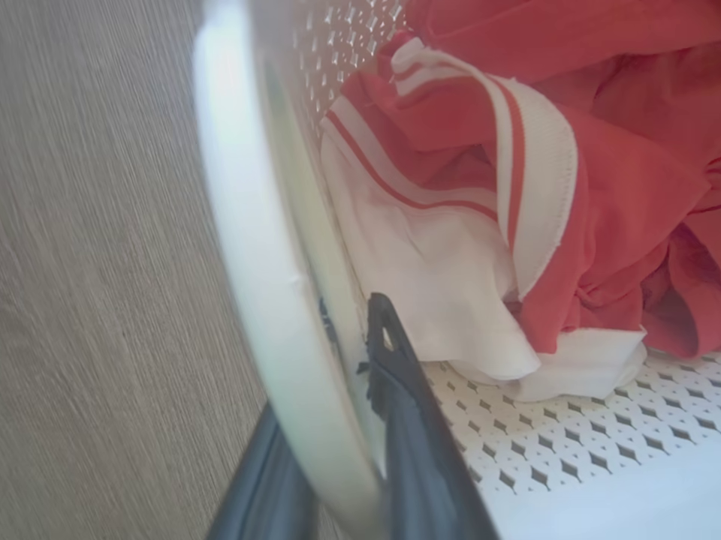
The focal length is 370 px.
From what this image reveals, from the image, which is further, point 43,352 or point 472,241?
point 43,352

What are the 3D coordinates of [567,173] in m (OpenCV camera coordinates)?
(0.059, -0.028, 0.104)

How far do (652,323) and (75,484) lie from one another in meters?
0.41

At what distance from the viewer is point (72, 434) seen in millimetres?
282

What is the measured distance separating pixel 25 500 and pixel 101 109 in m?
0.32

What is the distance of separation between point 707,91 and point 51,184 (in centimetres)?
38.1

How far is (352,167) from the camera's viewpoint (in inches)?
5.87

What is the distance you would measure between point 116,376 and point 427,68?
0.985 feet

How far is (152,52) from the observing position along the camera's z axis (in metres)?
0.25

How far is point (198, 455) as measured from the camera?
292mm

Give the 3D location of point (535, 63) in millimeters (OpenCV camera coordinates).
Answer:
(65, -77, 132)

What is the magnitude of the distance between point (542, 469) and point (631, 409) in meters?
0.05

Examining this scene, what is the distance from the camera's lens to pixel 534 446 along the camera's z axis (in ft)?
0.48

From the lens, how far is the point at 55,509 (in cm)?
29.1

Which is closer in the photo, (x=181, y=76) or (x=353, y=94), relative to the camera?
(x=353, y=94)

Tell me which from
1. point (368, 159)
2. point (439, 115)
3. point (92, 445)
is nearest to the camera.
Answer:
point (439, 115)

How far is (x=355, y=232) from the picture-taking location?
14.8cm

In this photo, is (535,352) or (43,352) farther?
(43,352)

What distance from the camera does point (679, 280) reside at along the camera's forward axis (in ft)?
0.55

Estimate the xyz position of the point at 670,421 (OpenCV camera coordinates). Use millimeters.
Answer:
(129, 63, 149)

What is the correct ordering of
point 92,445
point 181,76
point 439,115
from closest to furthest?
point 439,115 → point 181,76 → point 92,445

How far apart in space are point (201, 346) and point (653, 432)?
10.80 inches

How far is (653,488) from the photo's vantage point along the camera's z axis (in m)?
0.13
